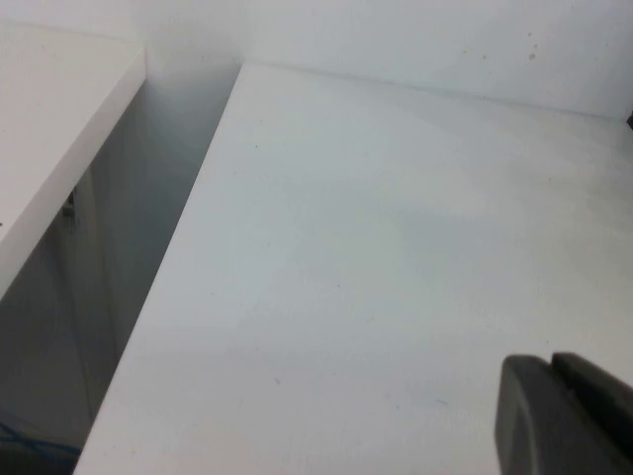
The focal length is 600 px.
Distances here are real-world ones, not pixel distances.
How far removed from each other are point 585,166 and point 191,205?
12.84 inches

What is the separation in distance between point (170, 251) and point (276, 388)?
0.354 ft

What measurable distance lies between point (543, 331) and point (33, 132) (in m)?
0.35

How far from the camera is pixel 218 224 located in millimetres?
362

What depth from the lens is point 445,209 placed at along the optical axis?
0.41 meters

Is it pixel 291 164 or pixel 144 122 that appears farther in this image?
pixel 144 122

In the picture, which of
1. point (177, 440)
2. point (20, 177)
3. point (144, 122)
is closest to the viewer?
point (177, 440)

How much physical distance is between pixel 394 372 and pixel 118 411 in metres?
0.13

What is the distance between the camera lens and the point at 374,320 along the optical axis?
31.8 cm

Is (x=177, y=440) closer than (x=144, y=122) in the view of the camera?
Yes

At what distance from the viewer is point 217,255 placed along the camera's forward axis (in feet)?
1.11

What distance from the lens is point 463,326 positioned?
325 mm

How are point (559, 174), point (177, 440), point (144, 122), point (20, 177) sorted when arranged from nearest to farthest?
point (177, 440)
point (20, 177)
point (559, 174)
point (144, 122)

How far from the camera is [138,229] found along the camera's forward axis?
2.304ft

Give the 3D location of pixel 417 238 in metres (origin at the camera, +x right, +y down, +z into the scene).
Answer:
(0.067, -0.004, 0.381)

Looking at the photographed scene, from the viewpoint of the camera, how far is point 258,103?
19.44 inches

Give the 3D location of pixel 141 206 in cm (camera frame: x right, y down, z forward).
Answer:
(-19.4, -4.5, 68.0)

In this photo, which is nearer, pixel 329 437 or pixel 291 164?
pixel 329 437

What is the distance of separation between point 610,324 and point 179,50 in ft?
1.41

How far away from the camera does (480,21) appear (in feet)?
1.71

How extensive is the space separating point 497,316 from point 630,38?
33.2cm

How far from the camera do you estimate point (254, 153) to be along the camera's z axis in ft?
1.42

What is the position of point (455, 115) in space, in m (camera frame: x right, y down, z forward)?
(0.127, -0.116, 0.533)
